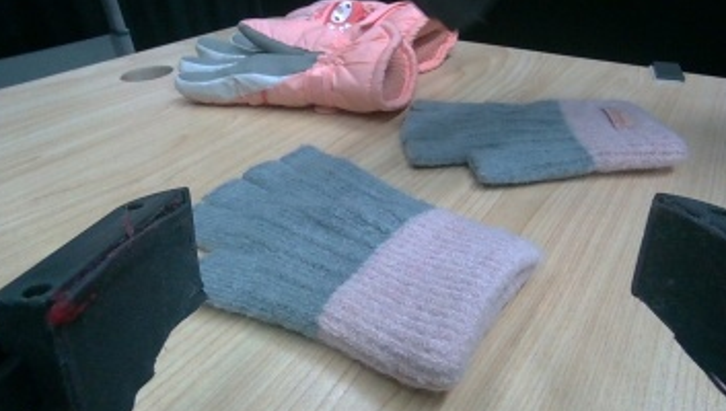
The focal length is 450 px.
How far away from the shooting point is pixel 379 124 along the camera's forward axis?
31.9 cm

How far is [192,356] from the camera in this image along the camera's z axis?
16.2cm

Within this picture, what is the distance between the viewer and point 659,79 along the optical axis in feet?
1.204

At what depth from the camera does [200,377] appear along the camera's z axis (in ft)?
0.507

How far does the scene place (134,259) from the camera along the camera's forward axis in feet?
0.240

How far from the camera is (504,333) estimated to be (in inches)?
6.38

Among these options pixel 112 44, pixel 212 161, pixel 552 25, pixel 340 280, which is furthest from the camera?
pixel 112 44

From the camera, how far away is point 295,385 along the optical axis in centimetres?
15.0

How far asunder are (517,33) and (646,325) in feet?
1.595

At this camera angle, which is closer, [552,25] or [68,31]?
[552,25]

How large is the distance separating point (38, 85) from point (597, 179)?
0.491m

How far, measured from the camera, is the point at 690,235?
7.5cm

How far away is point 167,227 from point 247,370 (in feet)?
0.298

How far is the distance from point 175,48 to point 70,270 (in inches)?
20.91

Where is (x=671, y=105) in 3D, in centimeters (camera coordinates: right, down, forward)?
(23.1, -7.5, 32.3)

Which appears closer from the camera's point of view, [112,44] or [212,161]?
[212,161]

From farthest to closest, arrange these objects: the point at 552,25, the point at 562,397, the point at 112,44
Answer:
the point at 112,44, the point at 552,25, the point at 562,397

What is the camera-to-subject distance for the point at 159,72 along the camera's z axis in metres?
0.447

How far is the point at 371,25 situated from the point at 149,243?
0.337m

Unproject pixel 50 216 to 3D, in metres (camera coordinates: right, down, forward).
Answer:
(-0.166, 0.006, 0.240)

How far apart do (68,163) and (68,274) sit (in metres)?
0.277

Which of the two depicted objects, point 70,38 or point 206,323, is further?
point 70,38

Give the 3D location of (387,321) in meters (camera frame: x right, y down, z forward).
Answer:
(0.008, 0.039, 0.151)
